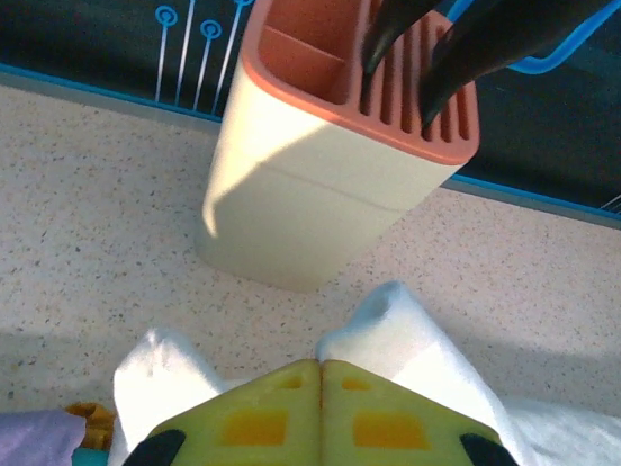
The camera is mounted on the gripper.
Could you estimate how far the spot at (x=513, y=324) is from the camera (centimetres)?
44.6 centimetres
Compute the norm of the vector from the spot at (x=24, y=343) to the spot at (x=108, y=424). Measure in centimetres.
8.3 centimetres
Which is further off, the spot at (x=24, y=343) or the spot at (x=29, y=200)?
the spot at (x=29, y=200)
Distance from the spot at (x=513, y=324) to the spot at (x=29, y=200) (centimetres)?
45.3 centimetres
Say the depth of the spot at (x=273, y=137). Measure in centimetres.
21.9 centimetres
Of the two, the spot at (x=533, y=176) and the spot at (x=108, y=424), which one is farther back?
the spot at (x=533, y=176)
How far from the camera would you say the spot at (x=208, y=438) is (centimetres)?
6.3 centimetres
